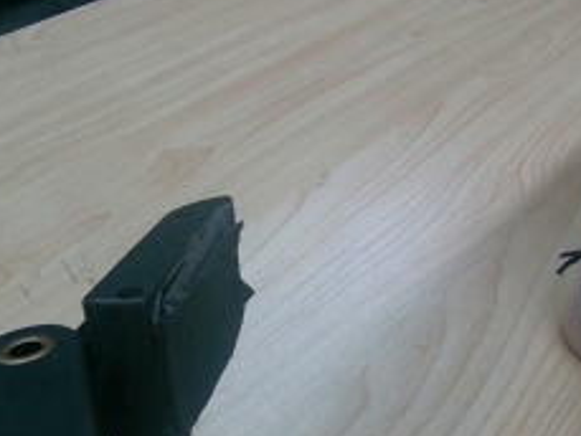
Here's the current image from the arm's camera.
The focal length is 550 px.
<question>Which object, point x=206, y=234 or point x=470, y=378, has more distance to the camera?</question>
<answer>Point x=470, y=378.</answer>
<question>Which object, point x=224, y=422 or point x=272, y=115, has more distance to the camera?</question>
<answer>Point x=272, y=115.</answer>
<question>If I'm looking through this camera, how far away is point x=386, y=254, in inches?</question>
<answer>10.9in.</answer>
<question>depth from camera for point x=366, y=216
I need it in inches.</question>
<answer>11.6in.</answer>
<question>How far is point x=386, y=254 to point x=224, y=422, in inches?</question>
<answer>4.4in.</answer>
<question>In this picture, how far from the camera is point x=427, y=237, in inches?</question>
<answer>11.1in.</answer>
